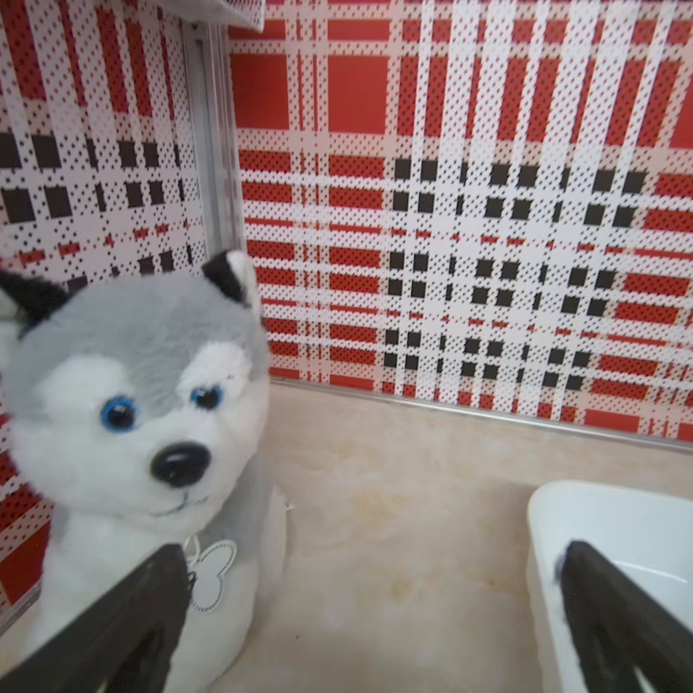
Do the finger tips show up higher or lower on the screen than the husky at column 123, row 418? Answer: lower
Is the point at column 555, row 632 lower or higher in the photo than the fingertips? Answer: lower
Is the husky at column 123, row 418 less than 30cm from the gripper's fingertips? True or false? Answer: true
